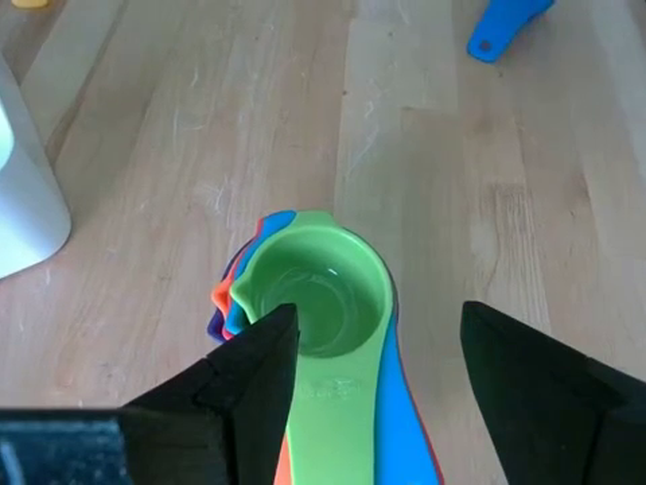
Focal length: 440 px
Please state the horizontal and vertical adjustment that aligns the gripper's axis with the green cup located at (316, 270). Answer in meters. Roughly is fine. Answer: 0.02 meters to the left, 0.03 meters down
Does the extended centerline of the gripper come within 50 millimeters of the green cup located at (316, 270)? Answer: yep
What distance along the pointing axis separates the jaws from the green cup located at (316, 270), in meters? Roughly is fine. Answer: 0.10 meters
